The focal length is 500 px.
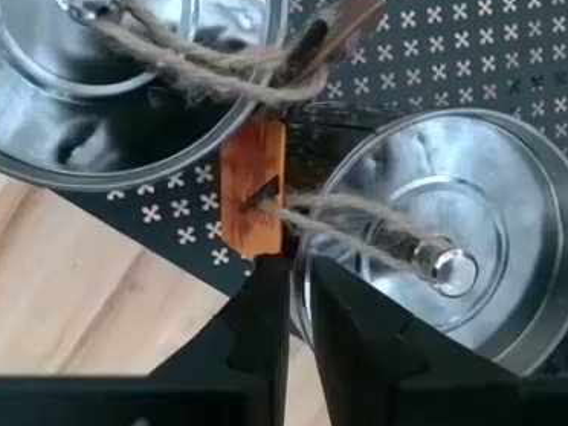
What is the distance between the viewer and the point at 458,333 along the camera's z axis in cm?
13.3

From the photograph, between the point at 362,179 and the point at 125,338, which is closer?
the point at 362,179

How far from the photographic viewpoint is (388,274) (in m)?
0.123

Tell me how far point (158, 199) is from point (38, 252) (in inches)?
6.60

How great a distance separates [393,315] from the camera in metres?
0.078

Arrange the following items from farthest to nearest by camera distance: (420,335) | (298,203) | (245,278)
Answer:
(245,278) > (298,203) > (420,335)

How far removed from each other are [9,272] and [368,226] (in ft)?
0.904

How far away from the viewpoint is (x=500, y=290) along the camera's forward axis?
133 mm

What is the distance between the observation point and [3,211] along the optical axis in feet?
0.981

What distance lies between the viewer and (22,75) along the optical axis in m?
0.093

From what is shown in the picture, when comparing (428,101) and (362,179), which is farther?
(428,101)

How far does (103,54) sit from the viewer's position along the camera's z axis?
9.5 centimetres

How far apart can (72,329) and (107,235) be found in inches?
2.71

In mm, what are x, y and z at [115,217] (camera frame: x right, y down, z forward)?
(-64, 2, 185)

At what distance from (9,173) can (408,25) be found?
0.161 metres

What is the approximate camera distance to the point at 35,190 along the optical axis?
11.85 inches

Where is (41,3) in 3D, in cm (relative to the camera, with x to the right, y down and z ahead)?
(-4.6, -4.0, 9.1)

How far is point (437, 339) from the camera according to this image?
70 mm

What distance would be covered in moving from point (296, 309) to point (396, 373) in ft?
0.188

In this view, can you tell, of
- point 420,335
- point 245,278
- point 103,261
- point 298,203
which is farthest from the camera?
point 103,261

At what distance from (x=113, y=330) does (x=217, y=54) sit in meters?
0.284

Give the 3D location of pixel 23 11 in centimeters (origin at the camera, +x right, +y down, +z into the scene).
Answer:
(-5.0, -3.9, 9.0)

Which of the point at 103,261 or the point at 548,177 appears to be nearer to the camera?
the point at 548,177
